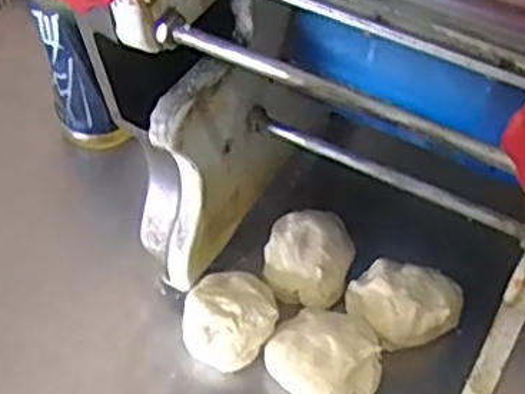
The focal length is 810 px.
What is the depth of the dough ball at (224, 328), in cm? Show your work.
Edges: (230, 271), (230, 373)
Physical size ≈ 7.2 cm
Size in the image = 373 - 271 = 102 px
Distance from the camera = focal length · physical size / size in the image = 810 · 7.2 / 102 = 57.2 cm
